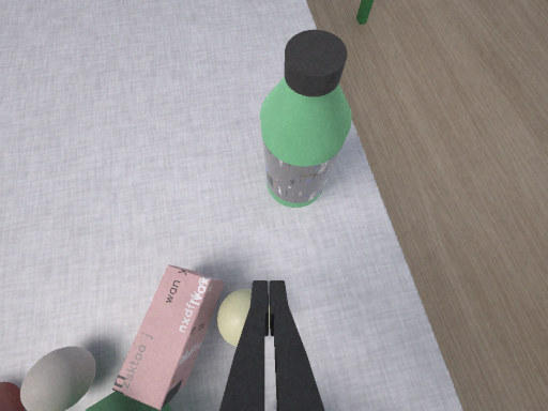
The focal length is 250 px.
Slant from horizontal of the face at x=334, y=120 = 60 degrees
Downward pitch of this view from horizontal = 71 degrees
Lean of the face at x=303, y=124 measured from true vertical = 30 degrees
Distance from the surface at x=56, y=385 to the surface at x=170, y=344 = 8.5 cm
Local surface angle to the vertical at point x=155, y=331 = 90 degrees
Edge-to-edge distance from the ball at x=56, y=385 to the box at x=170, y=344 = 3.4 cm
